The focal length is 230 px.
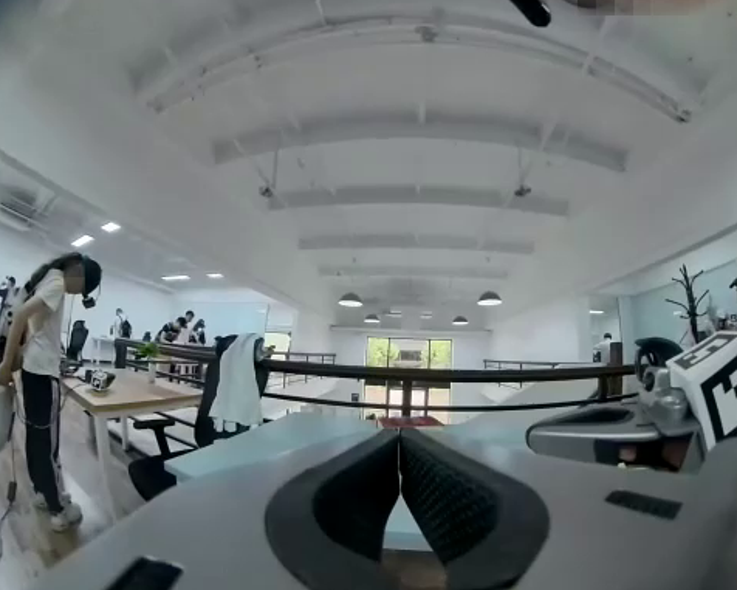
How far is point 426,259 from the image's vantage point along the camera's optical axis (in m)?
5.735

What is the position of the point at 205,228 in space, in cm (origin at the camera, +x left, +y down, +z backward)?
(238.7, -100.0, -309.0)

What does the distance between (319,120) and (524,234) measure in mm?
4467

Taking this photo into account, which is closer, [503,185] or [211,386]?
[211,386]

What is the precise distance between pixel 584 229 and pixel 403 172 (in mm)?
3415

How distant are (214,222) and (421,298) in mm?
5173

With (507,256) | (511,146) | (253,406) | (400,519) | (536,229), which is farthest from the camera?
(507,256)

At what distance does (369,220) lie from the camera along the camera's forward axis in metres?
4.754

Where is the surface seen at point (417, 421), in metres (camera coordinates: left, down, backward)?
(-0.204, 0.555, -0.909)

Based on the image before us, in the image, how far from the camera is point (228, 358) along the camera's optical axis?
1.194 meters

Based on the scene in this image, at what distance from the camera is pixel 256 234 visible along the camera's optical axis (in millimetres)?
4238

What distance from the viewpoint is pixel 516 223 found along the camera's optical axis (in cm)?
412.7

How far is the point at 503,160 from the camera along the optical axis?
284.3 centimetres

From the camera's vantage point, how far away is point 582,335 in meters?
3.300

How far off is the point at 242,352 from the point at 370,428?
0.798 metres

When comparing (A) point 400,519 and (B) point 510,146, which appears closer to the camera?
(A) point 400,519

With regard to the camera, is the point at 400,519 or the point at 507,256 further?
the point at 507,256

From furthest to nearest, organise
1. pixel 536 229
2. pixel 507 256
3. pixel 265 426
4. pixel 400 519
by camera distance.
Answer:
pixel 507 256
pixel 536 229
pixel 265 426
pixel 400 519

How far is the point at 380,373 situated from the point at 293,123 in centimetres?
300.4

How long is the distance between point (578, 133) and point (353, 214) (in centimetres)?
388.4

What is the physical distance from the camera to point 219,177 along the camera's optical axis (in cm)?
318.9

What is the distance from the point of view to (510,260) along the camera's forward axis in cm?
527.0

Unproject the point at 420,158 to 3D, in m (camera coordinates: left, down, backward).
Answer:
(-0.708, -2.009, -3.140)
